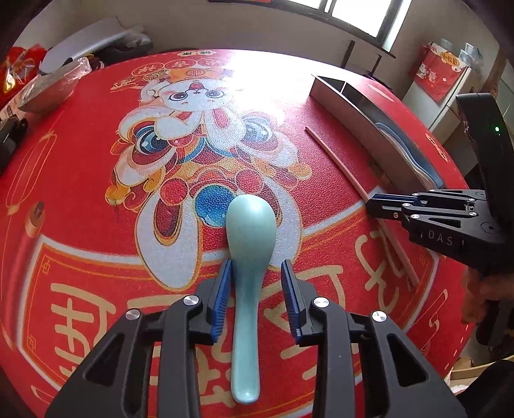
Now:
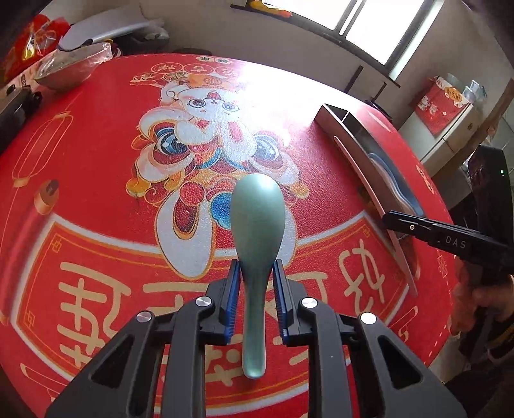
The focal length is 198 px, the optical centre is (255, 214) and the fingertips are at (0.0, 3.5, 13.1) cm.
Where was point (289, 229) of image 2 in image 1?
[291, 217]
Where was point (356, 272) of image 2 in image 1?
[377, 260]
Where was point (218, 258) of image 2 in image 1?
[206, 262]
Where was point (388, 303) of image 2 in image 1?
[415, 290]
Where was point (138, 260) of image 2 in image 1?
[120, 274]
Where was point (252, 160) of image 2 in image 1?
[241, 145]
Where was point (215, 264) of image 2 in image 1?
[204, 271]
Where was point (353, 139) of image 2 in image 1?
[355, 109]
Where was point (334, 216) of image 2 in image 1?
[345, 196]
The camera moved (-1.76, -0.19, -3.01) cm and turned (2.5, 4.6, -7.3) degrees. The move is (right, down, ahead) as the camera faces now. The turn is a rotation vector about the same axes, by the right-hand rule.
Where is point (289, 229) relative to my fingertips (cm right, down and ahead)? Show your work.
In image 1: (291, 217)
Lens distortion: small
Corrected for the turn = (291, 217) rotated by (-2.5, -4.6, 7.3) degrees = (274, 229)
Parallax in x = 274 - 289 = -15 px
Pixels from centre = 274 - 255 = 19 px
Depth = (focal length * move right - pixels from centre * move ahead) / parallax = (198 * (-1.76) - 19 * (-3.01)) / (-15) = (-348.48 - (-57.19)) / (-15) = -291.29 / (-15) = 19.4 cm
Right of the camera = (x - centre x) * depth / focal length = (289 - 255) * 19.4 / 198 = 3.3 cm
Down from the camera = (y - centre y) * depth / focal length = (229 - 214) * 19.4 / 198 = 1.5 cm
From the fingertips = (right, down, depth) - fingertips = (3.3, 1.5, 19.4) - (0.0, 3.5, 13.1) = (3.3, -2.0, 6.3) cm
If I closed now, would that point be between the fingertips? no
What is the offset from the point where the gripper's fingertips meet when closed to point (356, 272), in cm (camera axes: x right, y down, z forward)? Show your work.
In image 1: (377, 260)
Lens distortion: too large to triangulate
Depth ~ 18.8 cm
Right of the camera ~ 10.9 cm
Down from the camera ~ 6.3 cm
From the fingertips = (right, down, depth) - fingertips = (10.9, 6.3, 18.8) - (0.0, 3.5, 13.1) = (10.9, 2.8, 5.7) cm
If I closed now, would that point be between the fingertips? no
